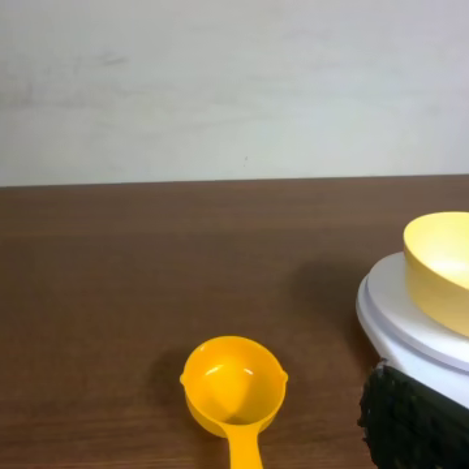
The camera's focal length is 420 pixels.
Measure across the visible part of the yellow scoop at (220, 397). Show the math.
Actual size ~ 5.9 cm
Opposite edges: (182, 385), (274, 415)
Apparent size = sqrt((274 - 182)**2 + (415 - 385)**2) = 97 px
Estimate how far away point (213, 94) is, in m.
0.56
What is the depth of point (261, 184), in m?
0.61
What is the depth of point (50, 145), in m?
0.59
